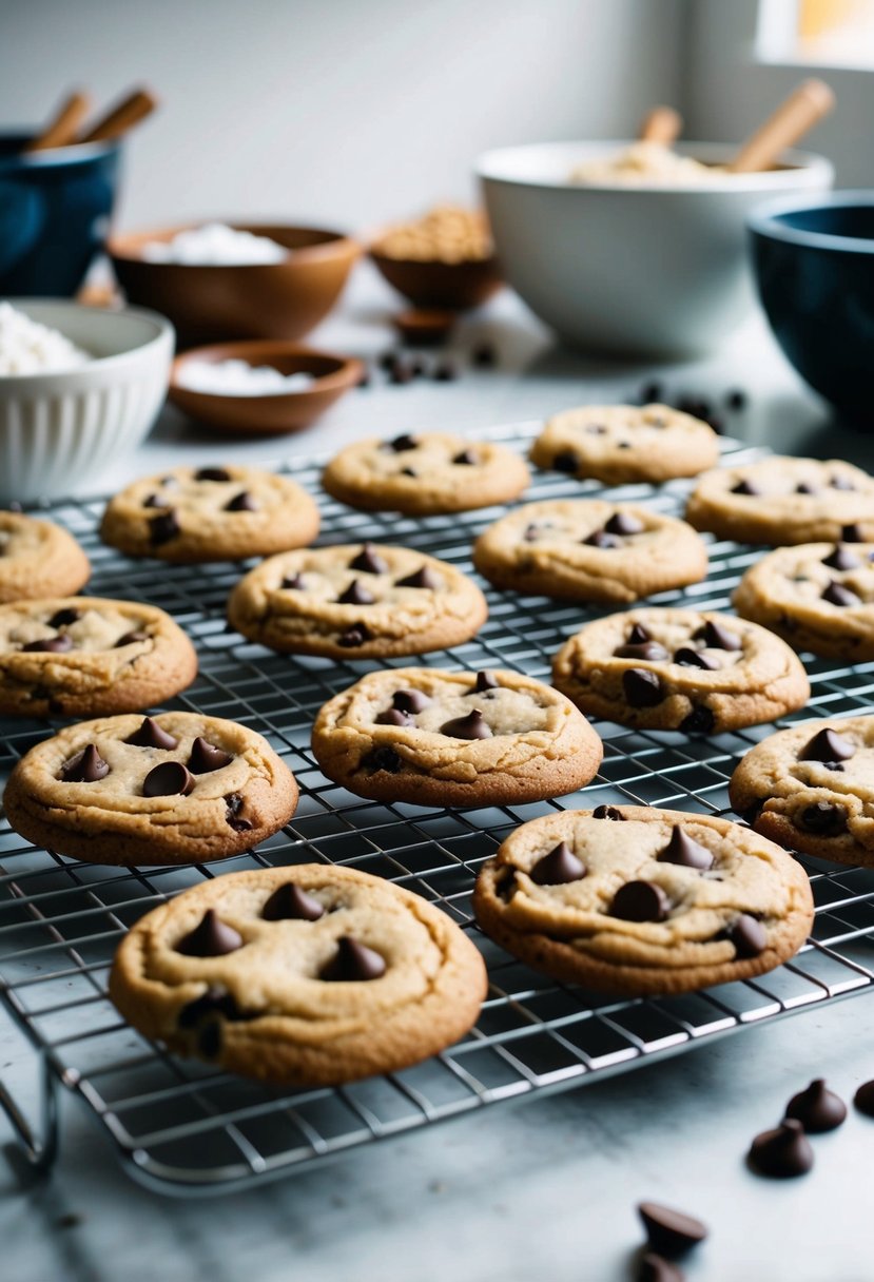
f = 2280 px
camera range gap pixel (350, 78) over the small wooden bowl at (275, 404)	0.35 m.
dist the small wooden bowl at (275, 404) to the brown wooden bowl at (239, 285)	0.11 m.
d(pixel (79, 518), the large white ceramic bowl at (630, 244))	0.40 m.
